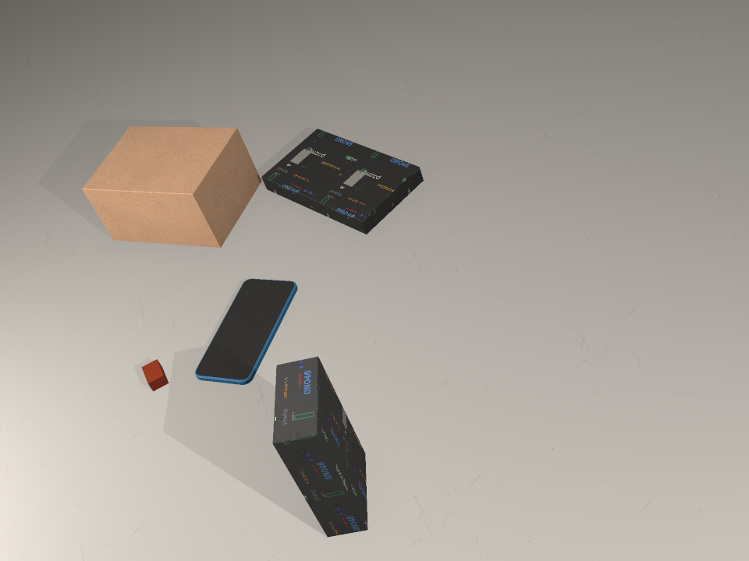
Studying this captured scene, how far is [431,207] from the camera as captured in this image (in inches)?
49.91

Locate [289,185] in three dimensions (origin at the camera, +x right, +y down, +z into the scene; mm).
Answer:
(-112, -125, 1338)

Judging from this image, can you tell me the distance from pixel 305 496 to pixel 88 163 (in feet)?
2.701

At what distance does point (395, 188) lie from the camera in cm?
127.4

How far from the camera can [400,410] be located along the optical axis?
1059 millimetres

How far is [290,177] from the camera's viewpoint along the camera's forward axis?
1.349m

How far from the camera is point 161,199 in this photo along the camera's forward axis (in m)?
1.290

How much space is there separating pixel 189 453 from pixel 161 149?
44.8 centimetres

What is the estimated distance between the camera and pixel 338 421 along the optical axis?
3.103ft

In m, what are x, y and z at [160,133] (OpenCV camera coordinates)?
(-0.289, -0.199, 1.378)

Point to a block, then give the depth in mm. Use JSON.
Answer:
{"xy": [154, 375], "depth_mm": 1172}

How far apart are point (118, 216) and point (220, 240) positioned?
146 mm

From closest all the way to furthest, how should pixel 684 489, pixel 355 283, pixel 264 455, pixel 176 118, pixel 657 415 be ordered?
pixel 684 489 → pixel 657 415 → pixel 264 455 → pixel 355 283 → pixel 176 118

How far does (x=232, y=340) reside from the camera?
1.187m

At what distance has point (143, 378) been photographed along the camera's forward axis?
119.6 cm

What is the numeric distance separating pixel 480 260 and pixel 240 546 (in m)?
0.422

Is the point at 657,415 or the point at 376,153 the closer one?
the point at 657,415

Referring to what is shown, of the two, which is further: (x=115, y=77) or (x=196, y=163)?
(x=115, y=77)
